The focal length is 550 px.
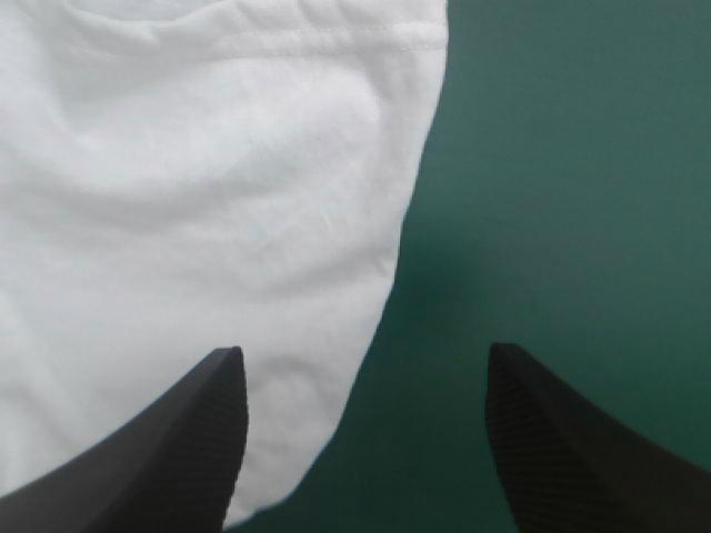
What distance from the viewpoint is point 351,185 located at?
0.585 feet

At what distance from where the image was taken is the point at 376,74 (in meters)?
0.175

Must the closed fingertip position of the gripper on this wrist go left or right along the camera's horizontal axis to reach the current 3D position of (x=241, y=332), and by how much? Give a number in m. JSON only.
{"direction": "left", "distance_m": 0.038}

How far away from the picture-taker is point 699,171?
0.181 meters

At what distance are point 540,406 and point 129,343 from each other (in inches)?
5.38

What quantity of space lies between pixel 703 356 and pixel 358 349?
4.59 inches

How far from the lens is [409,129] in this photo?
0.177m

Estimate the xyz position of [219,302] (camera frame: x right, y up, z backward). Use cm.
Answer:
(-4.4, -2.0, -18.0)

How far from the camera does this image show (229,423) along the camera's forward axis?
0.354 feet

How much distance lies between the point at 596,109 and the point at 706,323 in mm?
81

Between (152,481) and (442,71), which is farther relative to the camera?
(442,71)

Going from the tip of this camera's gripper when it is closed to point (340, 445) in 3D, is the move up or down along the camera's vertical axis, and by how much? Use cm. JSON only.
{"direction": "down", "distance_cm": 3.8}

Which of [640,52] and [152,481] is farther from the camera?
[640,52]

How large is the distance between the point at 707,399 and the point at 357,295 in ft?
0.408

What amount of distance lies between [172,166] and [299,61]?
0.052 m

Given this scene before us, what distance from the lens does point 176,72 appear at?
173 millimetres

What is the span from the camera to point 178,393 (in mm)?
97

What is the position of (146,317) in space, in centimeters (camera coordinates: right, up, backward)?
(-6.8, -2.5, -17.9)

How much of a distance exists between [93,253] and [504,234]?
0.134 meters

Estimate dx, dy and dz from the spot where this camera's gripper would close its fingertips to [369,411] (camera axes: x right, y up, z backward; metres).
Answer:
(0.004, -0.026, -0.065)

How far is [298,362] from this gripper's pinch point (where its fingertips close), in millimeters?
64

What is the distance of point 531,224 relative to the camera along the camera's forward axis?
182 mm

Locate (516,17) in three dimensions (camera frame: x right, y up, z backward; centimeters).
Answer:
(5.1, 7.1, -17.6)

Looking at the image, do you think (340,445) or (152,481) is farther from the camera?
(340,445)

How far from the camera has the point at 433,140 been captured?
179 mm
